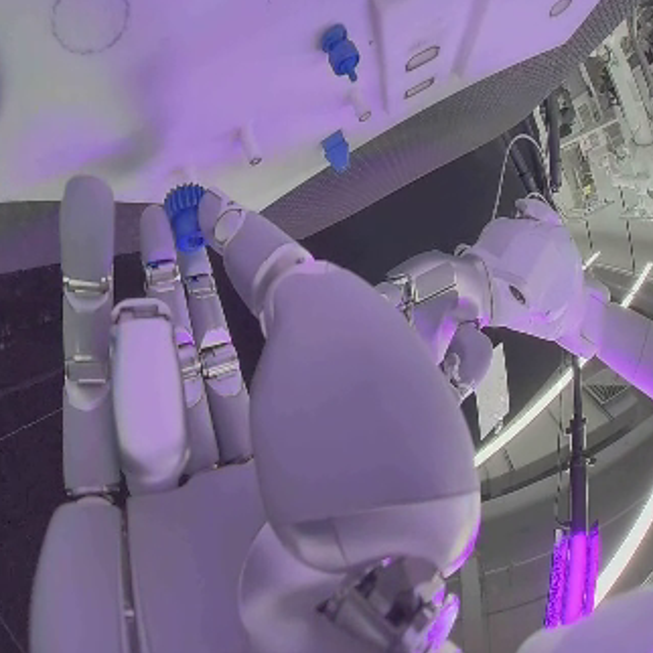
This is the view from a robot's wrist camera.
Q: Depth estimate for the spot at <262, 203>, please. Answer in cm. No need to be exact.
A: 29
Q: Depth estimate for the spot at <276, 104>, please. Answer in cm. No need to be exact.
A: 14
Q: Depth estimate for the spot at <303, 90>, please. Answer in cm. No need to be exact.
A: 13
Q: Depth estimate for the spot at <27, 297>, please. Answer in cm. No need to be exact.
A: 38
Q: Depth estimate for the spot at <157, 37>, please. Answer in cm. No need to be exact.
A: 6
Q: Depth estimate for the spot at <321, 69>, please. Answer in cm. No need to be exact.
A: 12
